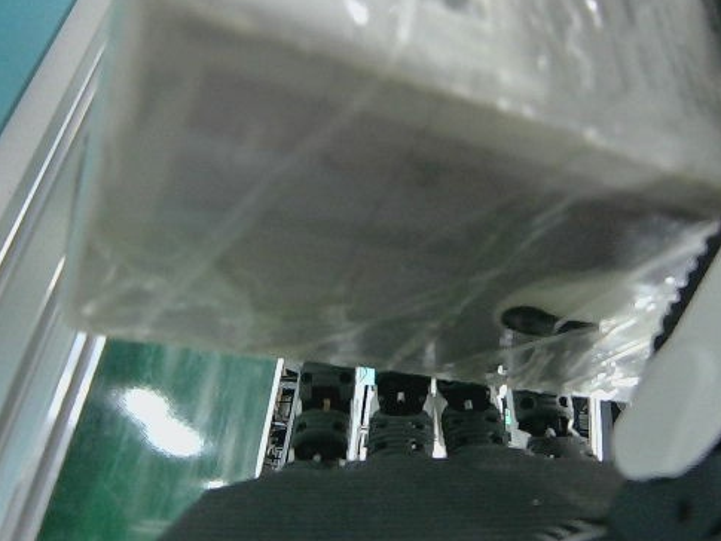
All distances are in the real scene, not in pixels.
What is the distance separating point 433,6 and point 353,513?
0.077 meters

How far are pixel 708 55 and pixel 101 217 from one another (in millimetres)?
114

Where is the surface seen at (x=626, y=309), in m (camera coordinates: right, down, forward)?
(0.061, 0.009, 0.155)

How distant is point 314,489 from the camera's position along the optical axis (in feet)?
0.370

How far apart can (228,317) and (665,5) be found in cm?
10.8

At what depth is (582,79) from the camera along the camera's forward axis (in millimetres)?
109

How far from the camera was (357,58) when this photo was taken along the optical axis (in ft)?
0.308

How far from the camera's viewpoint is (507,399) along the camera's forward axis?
0.197 m

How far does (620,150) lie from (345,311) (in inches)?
2.68

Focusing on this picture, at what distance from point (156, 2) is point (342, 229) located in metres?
0.051

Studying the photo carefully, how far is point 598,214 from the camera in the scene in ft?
0.401

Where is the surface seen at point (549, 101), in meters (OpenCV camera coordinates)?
(0.029, -0.026, 0.104)

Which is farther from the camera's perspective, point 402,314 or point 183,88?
point 402,314

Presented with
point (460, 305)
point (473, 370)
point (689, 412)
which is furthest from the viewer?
point (473, 370)

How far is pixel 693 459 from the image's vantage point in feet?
0.285

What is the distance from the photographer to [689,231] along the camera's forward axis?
0.415ft

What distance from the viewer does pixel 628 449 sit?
0.314 ft

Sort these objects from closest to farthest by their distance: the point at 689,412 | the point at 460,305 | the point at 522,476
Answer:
the point at 689,412 < the point at 522,476 < the point at 460,305

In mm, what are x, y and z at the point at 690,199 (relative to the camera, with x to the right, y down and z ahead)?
(58, -12, 118)

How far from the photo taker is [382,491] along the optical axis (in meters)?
0.111

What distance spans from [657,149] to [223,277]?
8.3 cm

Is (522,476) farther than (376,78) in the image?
Yes

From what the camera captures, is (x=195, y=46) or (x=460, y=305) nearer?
(x=195, y=46)
